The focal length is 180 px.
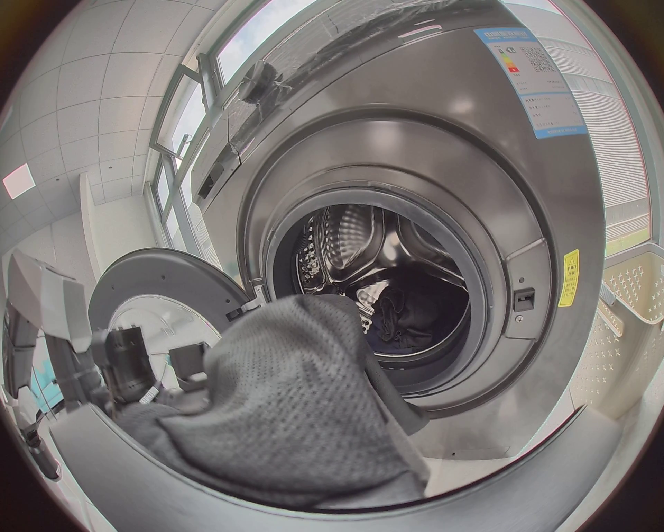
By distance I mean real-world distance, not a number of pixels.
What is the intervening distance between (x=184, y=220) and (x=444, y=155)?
3.000m

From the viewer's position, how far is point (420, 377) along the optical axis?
0.776 ft

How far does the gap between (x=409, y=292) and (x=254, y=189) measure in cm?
34.7

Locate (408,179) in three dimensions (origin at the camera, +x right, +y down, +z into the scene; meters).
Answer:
(0.068, -0.077, 0.144)

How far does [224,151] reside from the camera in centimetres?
23.0

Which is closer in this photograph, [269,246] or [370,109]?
[370,109]

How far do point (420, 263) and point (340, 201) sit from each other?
0.333 m

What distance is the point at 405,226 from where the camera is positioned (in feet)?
1.370

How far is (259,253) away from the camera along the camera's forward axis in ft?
0.956

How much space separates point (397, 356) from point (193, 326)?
1.254 ft

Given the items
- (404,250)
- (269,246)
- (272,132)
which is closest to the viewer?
(272,132)

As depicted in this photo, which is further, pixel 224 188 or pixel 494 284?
pixel 224 188

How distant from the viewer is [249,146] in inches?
8.07

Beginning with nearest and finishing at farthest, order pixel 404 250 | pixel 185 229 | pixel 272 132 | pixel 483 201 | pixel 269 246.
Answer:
pixel 483 201 < pixel 272 132 < pixel 269 246 < pixel 404 250 < pixel 185 229

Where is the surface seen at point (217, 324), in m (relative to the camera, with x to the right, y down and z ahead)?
(-0.207, 0.104, 0.282)

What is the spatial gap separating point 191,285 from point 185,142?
7.763 feet

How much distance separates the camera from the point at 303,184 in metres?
0.201

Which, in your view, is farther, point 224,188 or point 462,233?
point 224,188

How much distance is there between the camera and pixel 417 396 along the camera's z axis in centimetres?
22.6

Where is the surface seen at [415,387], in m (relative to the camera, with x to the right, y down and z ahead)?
(0.127, 0.186, 0.228)

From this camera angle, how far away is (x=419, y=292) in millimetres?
357

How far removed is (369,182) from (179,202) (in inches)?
117.68

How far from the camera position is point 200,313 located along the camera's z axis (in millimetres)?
271
